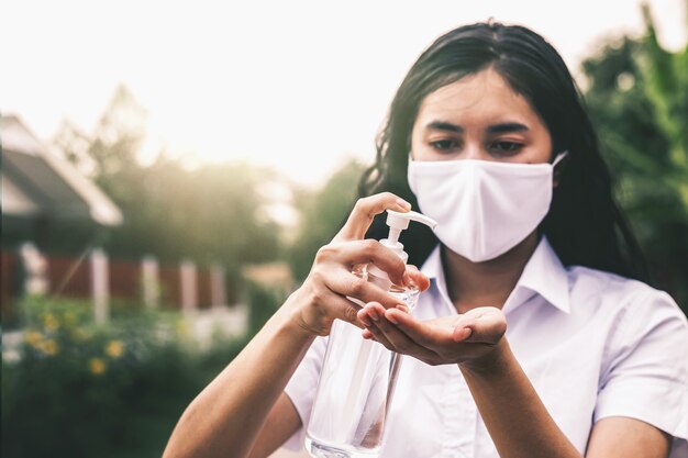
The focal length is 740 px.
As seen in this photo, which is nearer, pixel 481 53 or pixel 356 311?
pixel 356 311

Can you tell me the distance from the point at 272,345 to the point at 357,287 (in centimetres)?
26

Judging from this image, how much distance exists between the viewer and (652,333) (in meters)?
1.51

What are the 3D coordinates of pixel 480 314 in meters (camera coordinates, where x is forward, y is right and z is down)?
(1.16, 0.21, 0.13)

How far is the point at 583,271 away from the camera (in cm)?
175

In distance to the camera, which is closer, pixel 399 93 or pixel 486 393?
pixel 486 393

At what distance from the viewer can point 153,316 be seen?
26.6ft

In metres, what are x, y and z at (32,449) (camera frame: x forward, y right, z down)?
(4.93, -2.07, 1.47)

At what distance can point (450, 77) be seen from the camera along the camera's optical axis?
171 cm

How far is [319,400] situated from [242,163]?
24850mm

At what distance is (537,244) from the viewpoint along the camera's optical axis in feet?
6.00

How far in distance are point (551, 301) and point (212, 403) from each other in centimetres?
74

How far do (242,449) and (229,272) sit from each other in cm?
1683

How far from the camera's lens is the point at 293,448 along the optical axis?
5.59 feet

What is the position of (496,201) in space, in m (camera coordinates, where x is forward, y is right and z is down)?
(1.71, 0.35, -0.06)

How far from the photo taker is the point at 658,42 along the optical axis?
23.4ft

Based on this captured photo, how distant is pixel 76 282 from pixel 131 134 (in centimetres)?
1585

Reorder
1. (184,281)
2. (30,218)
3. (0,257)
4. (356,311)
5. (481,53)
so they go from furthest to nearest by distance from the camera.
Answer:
(184,281) → (30,218) → (0,257) → (481,53) → (356,311)

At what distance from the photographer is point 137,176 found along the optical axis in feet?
76.9

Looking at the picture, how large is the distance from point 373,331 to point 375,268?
11 cm

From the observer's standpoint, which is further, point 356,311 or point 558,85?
point 558,85

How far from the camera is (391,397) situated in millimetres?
1435

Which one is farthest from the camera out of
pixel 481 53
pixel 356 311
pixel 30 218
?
pixel 30 218
